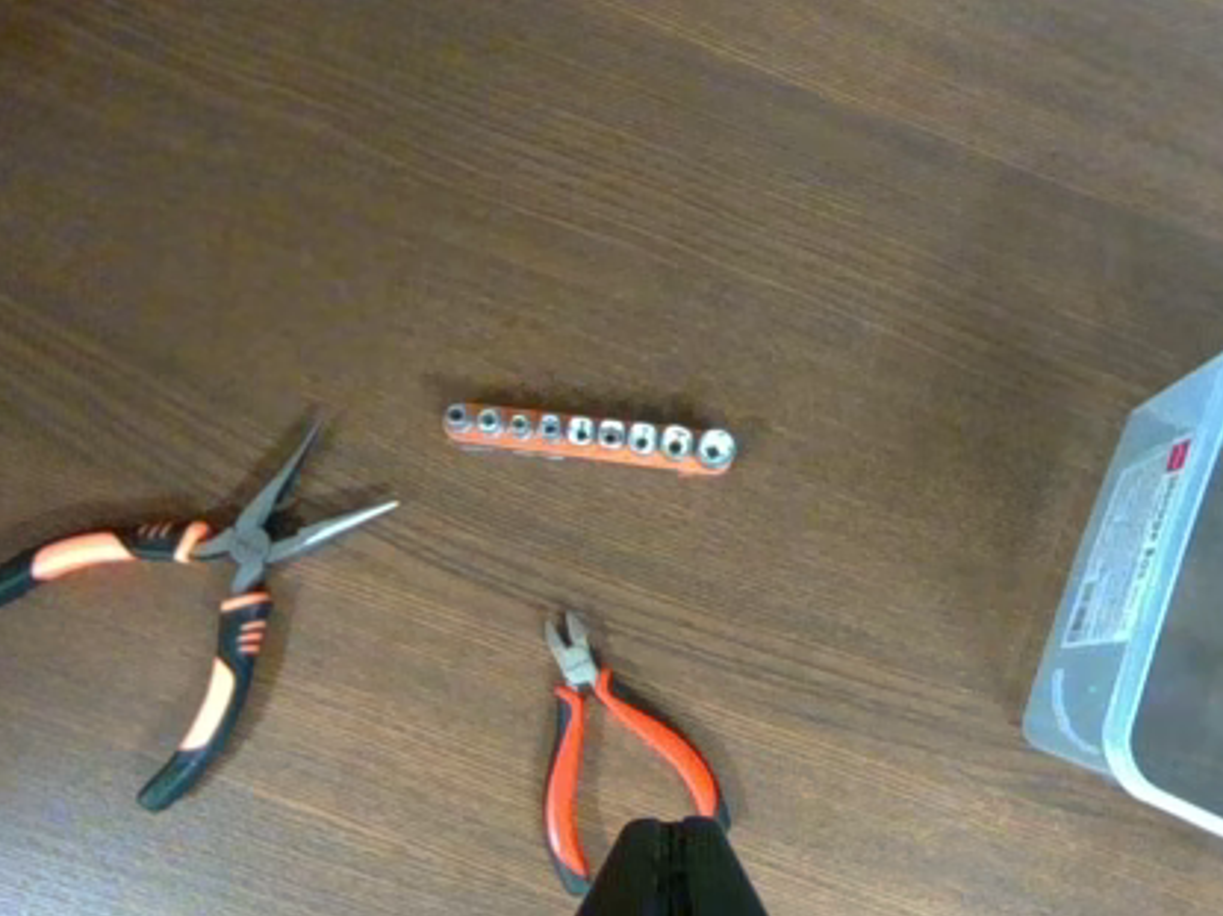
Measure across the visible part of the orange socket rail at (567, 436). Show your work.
Real span ~ 12.1 cm
Edge pixels: (445, 422), (734, 456)
Span in pixels = sqrt((734 - 445)**2 + (456 - 422)**2) = 291 px
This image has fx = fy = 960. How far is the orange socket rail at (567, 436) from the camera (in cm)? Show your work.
Depth = focal length * real span / span in pixels = 960 * 12.1 / 291 = 39.9 cm
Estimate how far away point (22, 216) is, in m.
0.409
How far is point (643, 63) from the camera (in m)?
0.442
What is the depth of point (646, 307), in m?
0.424
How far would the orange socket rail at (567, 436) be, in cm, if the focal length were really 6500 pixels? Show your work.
Depth = focal length * real span / span in pixels = 6500 * 12.1 / 291 = 270.3 cm
